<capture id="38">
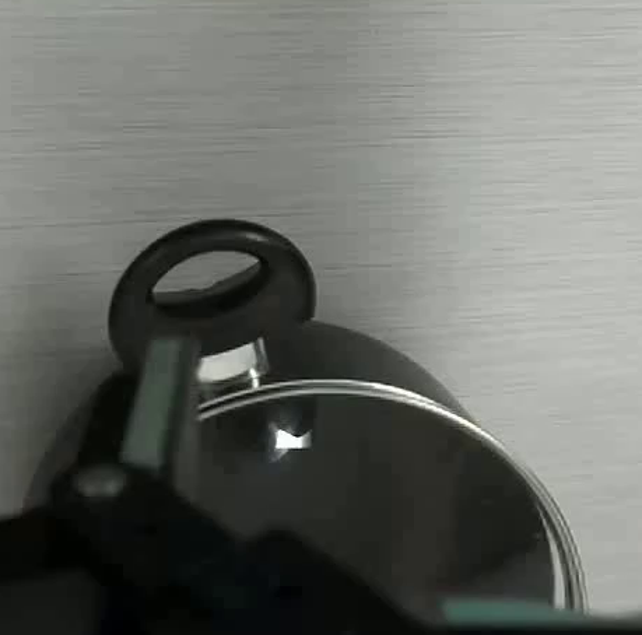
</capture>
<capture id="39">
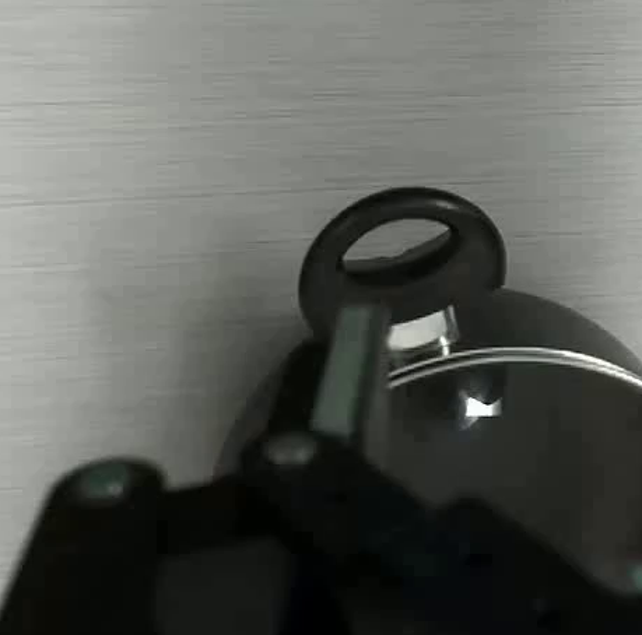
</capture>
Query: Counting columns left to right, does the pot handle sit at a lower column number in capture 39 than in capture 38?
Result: no
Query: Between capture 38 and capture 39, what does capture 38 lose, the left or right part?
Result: left
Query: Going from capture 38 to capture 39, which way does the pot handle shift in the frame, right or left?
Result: right
